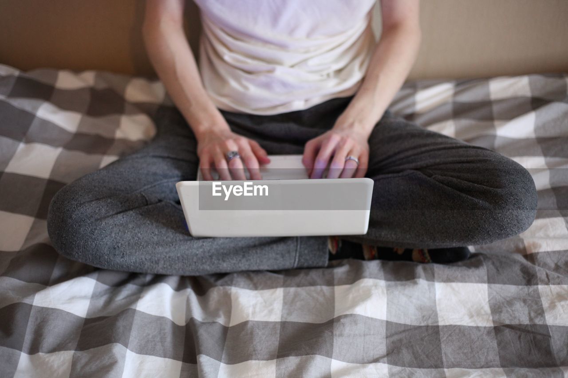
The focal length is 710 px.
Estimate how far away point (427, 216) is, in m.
0.956
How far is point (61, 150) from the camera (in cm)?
118.0
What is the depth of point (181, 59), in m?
1.146
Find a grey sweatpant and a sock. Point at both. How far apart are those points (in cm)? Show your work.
Grey sweatpant: at (399, 216), depth ≈ 97.5 cm
Sock: at (393, 253), depth ≈ 103.3 cm
Offset across the image ≈ 5.6 cm
Depth offset = 103.3 - 97.5 = 5.8 cm
Straight-line distance = √(offset across the image² + depth offset²) = √(5.6² + 5.8²) = 8.1 cm
